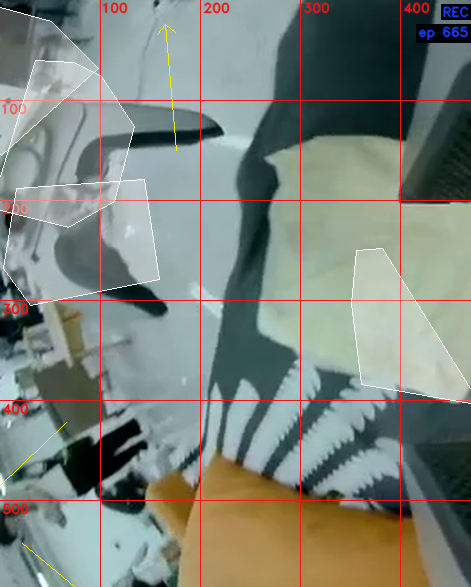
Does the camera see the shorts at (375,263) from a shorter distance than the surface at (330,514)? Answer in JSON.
{"value": true}

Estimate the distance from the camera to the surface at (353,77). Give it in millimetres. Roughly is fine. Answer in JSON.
{"value_mm": 199}

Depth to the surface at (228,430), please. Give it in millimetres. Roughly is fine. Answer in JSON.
{"value_mm": 504}

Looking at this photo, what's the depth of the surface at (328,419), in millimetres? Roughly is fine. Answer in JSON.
{"value_mm": 302}

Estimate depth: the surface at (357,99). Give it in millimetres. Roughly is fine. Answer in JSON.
{"value_mm": 203}

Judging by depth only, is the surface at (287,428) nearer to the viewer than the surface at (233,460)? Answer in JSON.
{"value": true}

